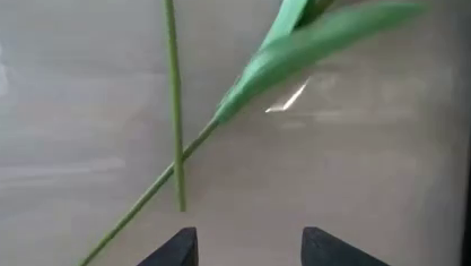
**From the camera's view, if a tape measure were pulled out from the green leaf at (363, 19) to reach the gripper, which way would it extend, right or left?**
Left.

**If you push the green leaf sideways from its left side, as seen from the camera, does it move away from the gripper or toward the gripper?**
Away from the gripper.

